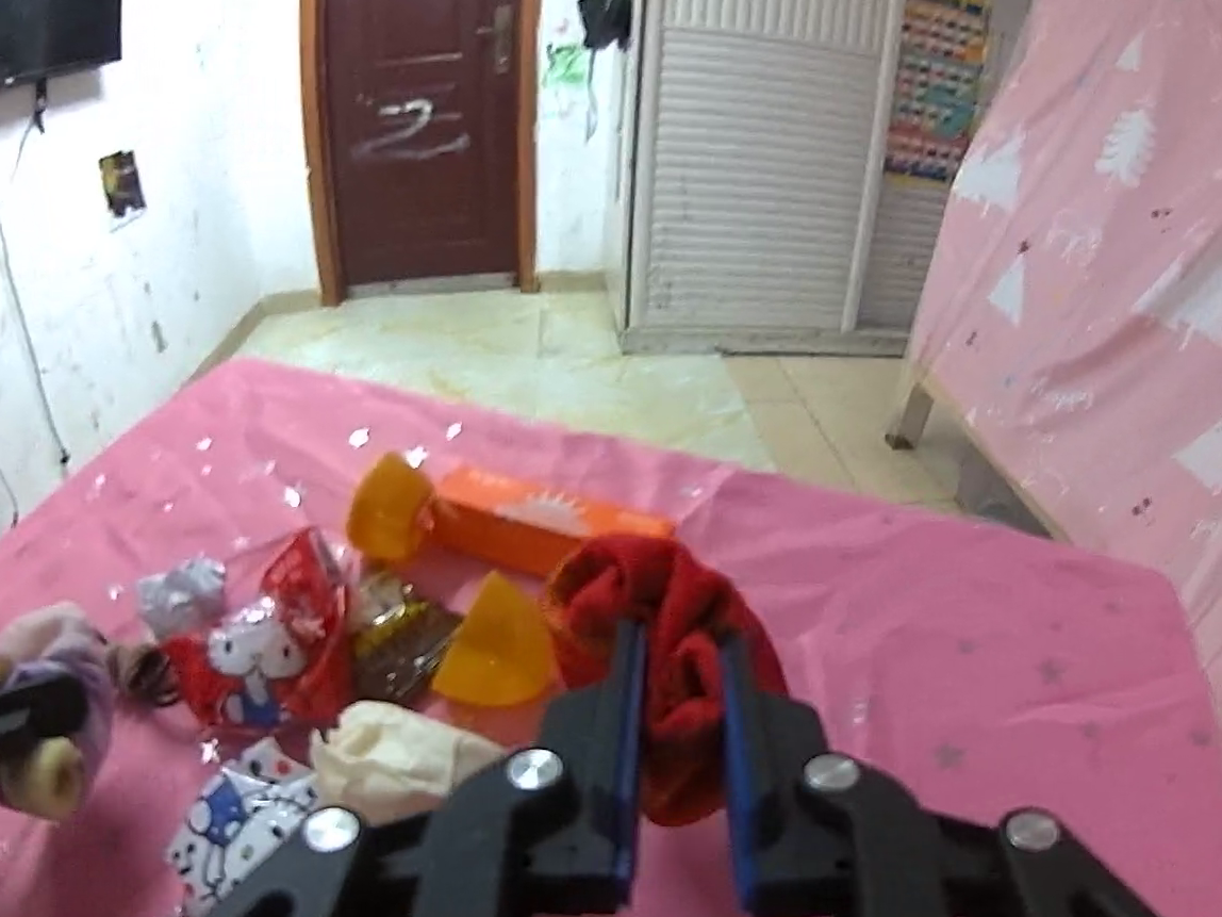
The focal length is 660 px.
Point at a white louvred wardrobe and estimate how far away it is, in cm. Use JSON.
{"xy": [775, 231], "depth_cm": 190.0}
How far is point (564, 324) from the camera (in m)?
2.24
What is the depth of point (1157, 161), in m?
0.83
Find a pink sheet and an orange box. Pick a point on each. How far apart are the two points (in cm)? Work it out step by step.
Pink sheet: pixel (1006, 669), depth: about 21.7 cm
Orange box: pixel (521, 525), depth: about 23.0 cm
Gap across the image: about 18.6 cm
Depth gap = 23.0 - 21.7 = 1.3 cm
Total distance = sqrt(gap across the image^2 + depth gap^2) = sqrt(18.6^2 + 1.3^2) = 18.6 cm
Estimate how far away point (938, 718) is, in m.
0.20
